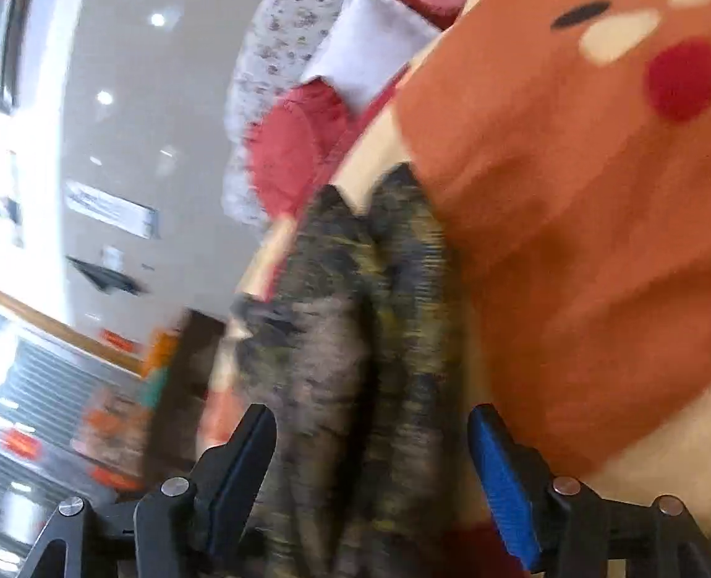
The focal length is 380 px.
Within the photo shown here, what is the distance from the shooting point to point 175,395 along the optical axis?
5.642 ft

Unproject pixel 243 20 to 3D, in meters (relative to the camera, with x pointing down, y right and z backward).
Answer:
(-0.864, -0.366, -0.957)

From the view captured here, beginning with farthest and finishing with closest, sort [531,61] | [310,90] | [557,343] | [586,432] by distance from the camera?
[310,90] → [531,61] → [557,343] → [586,432]

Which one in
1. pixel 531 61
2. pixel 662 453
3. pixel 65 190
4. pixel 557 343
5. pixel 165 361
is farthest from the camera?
pixel 165 361

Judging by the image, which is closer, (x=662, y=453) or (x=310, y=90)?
(x=662, y=453)

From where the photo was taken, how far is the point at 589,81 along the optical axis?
0.356 ft

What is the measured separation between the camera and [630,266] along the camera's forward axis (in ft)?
0.332

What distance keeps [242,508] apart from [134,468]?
216.6 cm

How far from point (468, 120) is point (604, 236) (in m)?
0.090

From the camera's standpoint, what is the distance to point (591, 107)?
4.27 inches

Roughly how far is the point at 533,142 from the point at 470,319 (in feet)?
0.256

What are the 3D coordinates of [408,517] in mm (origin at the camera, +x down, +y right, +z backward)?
(72, 16, -104)

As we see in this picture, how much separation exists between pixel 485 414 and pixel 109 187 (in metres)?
1.842

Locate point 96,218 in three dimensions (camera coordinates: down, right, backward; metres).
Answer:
(-0.367, -1.295, -1.553)

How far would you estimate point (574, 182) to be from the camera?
0.118 meters

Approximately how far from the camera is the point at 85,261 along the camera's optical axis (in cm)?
174.5

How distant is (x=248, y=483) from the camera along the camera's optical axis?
8.7cm

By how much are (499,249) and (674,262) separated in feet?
0.232

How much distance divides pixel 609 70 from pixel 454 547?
0.605ft

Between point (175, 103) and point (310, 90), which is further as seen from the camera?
point (175, 103)

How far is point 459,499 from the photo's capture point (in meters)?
0.118

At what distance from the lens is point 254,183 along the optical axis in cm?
96.7

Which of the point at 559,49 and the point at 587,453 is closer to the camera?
the point at 587,453
